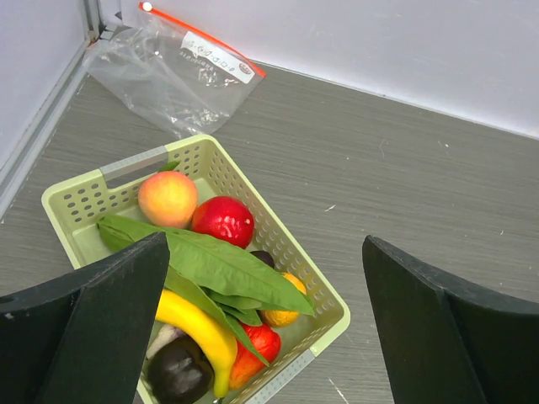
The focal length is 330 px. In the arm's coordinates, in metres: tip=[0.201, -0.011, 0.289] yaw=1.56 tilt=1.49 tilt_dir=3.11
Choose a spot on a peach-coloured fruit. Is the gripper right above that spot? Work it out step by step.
Peach-coloured fruit: pixel (167, 195)
Where the gripper would land: (210, 340)
Offset right in the image ≈ -0.068 m
Offset up in the image ≈ 0.155 m
Image right, in the arm's axes = (cos(yaw), sin(yaw)) = (cos(1.56), sin(1.56)) = (0.011, 1.000)
Image up, in the arm's axes = (-sin(yaw), cos(yaw)) = (-1.000, 0.011)
Move = offset right × image right + offset up × image up = -0.068 × (0.011, 1.000) + 0.155 × (-1.000, 0.011) = (-0.156, -0.066) m
Target = tip + move = (0.201, -0.011) + (-0.156, -0.066) = (0.045, -0.077) m
Length of the move = √((-0.156)² + (-0.066)²) = 0.169 m
Lined up (within 0.02 m)? 0.169 ≥ 0.02, so no
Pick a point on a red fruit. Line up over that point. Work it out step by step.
Red fruit: pixel (223, 218)
Where the gripper would land: (210, 340)
Offset right in the image ≈ 0.000 m
Offset up in the image ≈ 0.131 m
Image right, in the arm's axes = (cos(yaw), sin(yaw)) = (cos(1.56), sin(1.56)) = (0.011, 1.000)
Image up, in the arm's axes = (-sin(yaw), cos(yaw)) = (-1.000, 0.011)
Move = offset right × image right + offset up × image up = 0.000 × (0.011, 1.000) + 0.131 × (-1.000, 0.011) = (-0.131, 0.001) m
Target = tip + move = (0.201, -0.011) + (-0.131, 0.001) = (0.070, -0.010) m
Length of the move = √((-0.131)² + 0.001²) = 0.131 m
Lined up already (within 0.02 m)? 0.131 ≥ 0.02, so no
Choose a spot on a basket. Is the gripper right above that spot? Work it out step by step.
Basket: pixel (76, 202)
Where the gripper would land: (210, 340)
Offset right in the image ≈ -0.163 m
Offset up in the image ≈ 0.137 m
Image right, in the arm's axes = (cos(yaw), sin(yaw)) = (cos(1.56), sin(1.56)) = (0.011, 1.000)
Image up, in the arm's axes = (-sin(yaw), cos(yaw)) = (-1.000, 0.011)
Move = offset right × image right + offset up × image up = -0.163 × (0.011, 1.000) + 0.137 × (-1.000, 0.011) = (-0.139, -0.161) m
Target = tip + move = (0.201, -0.011) + (-0.139, -0.161) = (0.062, -0.172) m
Length of the move = √((-0.139)² + (-0.161)²) = 0.213 m
Lined up (within 0.02 m)? 0.213 ≥ 0.02, so no
